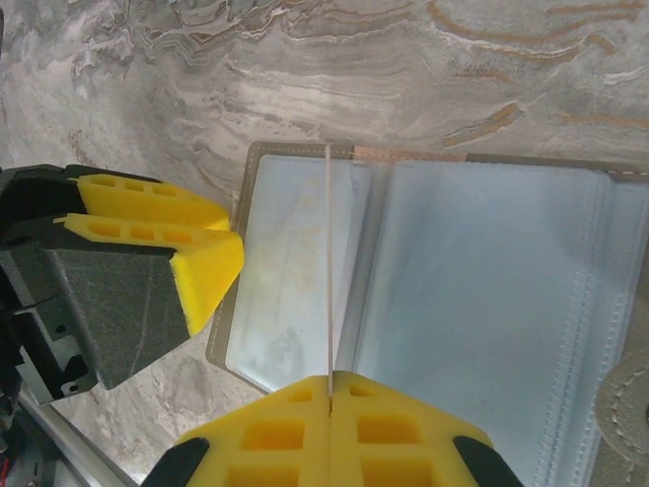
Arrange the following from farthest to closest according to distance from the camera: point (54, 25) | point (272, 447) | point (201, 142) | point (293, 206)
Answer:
point (54, 25), point (201, 142), point (293, 206), point (272, 447)

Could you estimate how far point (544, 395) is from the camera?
4.28 inches

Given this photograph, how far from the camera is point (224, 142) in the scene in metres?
0.200

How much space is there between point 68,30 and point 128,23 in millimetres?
111

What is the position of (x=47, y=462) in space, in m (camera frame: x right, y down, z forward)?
(-0.214, 0.167, 0.301)

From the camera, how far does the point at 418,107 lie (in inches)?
5.38

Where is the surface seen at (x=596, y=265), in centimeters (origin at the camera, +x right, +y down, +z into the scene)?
(7.1, 0.6, 10.3)

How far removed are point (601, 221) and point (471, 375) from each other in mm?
57

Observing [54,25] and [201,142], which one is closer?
[201,142]

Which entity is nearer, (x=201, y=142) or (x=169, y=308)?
(x=169, y=308)

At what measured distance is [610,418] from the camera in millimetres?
98

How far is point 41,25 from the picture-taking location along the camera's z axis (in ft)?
1.246

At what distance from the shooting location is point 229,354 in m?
0.187

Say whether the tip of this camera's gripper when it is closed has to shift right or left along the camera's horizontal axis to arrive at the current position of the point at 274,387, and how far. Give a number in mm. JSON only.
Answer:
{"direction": "left", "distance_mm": 23}

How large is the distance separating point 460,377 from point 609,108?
86 mm

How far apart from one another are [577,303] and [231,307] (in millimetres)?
141

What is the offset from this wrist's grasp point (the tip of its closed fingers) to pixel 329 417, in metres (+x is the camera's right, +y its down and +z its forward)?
(0.000, -0.005, -0.023)

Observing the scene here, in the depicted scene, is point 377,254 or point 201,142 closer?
point 377,254

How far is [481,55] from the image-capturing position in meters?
0.124

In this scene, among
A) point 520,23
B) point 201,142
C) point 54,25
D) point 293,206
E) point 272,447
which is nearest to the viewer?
point 272,447

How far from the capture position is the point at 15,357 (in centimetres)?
12.6

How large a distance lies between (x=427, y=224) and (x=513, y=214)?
2.7 cm

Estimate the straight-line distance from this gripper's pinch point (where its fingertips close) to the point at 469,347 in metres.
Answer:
0.052

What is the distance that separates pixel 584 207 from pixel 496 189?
24 mm

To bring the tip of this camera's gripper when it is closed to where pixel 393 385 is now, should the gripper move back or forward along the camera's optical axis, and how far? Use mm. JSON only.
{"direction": "forward", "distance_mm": 41}

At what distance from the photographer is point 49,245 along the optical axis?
11.5cm

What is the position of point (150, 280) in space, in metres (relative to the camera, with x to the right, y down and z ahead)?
(-0.058, 0.012, 0.130)
